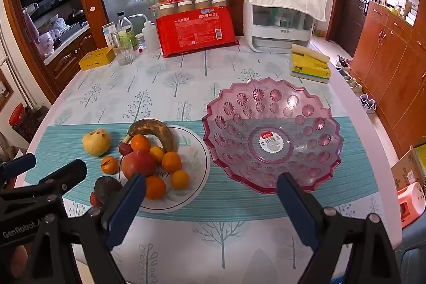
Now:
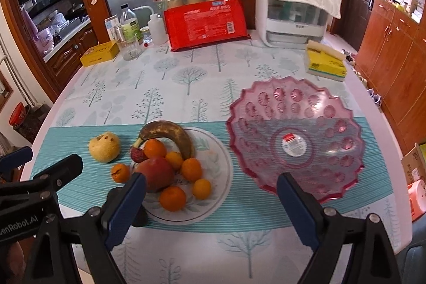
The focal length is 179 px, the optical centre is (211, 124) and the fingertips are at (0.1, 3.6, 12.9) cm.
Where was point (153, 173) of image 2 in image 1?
[137, 165]
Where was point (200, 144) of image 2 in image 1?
[182, 141]
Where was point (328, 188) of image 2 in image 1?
[302, 182]
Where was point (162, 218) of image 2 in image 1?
[142, 206]
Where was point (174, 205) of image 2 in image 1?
[154, 194]
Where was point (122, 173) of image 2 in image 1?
[111, 165]
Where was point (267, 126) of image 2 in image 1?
[245, 124]
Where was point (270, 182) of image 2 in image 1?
[246, 176]
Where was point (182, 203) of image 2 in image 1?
[162, 193]
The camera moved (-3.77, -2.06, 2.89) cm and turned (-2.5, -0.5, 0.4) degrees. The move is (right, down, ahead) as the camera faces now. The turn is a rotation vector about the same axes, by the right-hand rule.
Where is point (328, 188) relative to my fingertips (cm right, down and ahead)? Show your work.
Same point in image 1: (302, 182)
Lens distortion: too large to triangulate
Depth ≈ 23.2 cm
Right of the camera ≈ 19.0 cm
Down from the camera ≈ 10.4 cm
Offset = (right, down, depth) - fingertips = (19.0, 10.4, 23.2) - (0.1, 3.6, 12.9) = (18.9, 6.8, 10.3) cm
Would the fingertips close on that exact spot? no
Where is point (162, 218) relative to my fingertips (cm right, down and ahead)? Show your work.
Same point in image 1: (142, 206)
Lens distortion: large, but it has little effect on this depth
Corrected for the turn = (142, 206) rotated by (2.5, 0.5, -0.4) degrees = (146, 197)
Shift in y = 197 - 218 = -21 px
Pixels from centre = 197 - 124 = 73 px
Depth = (focal length × move down - pixels from centre × move ahead) / shift = (179 × (-2.06) - 73 × 2.89) / (-21) = (-368.74 - 210.97) / (-21) = -579.71 / (-21) = 27.6 cm
Right of the camera ≈ -8.8 cm
Down from the camera ≈ 16.6 cm
Offset = (right, down, depth) - fingertips = (-8.8, 16.6, 27.6) - (0.1, 3.6, 12.9) = (-8.9, 13.0, 14.7) cm
Would the fingertips close on that exact spot? no
